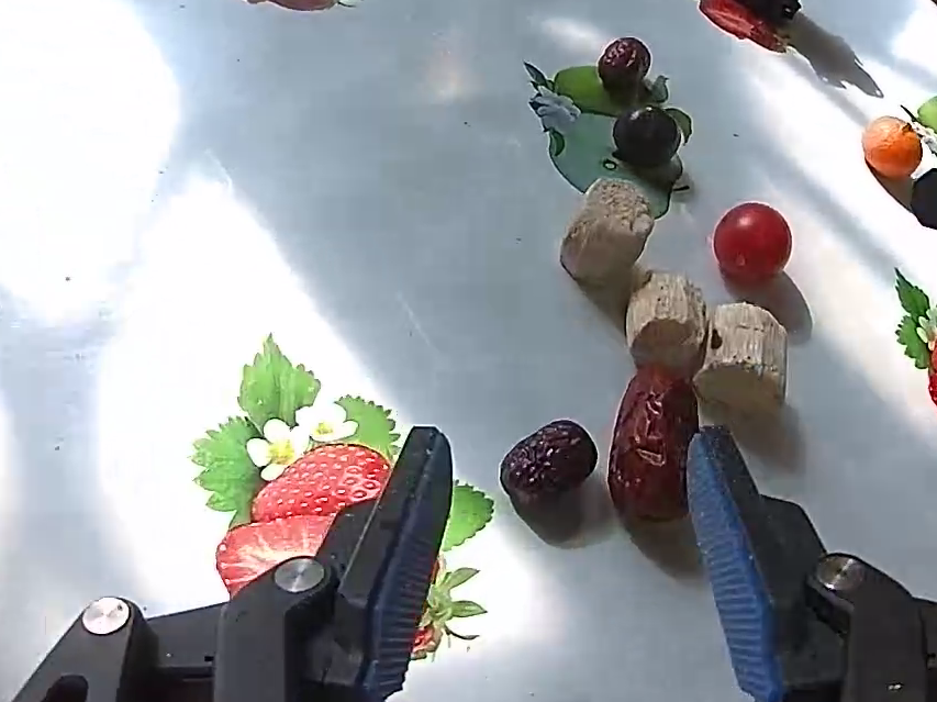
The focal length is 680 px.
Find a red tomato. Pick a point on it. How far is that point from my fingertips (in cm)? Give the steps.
Where the fingertips would meet: pixel (568, 443), depth ≈ 13.1 cm
Red tomato: pixel (753, 238), depth ≈ 23.9 cm
Ahead = object depth - fingertip depth = 23.9 - 13.1 = 10.8 cm
Right of the fingertips ≈ 6.7 cm
Down from the fingertips ≈ -4.5 cm
Straight-line distance = √(ahead² + right² + down²) = √(10.8² + 6.7² + (-4.5)²) = 13.5 cm
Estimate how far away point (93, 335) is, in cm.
16.0
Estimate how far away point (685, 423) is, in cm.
18.2
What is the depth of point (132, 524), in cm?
13.7
